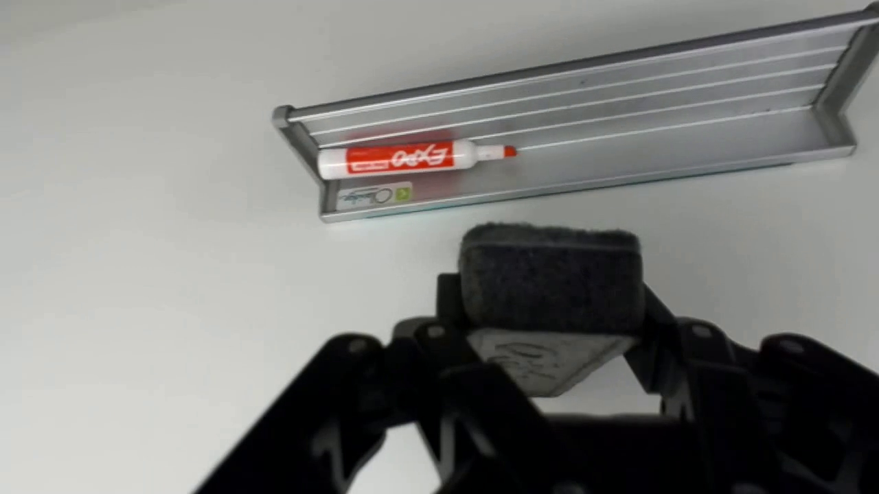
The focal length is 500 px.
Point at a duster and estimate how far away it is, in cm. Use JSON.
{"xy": [550, 285], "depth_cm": 13.0}
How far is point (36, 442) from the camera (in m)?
0.302
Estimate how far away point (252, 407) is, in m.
0.282
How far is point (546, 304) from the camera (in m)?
0.129
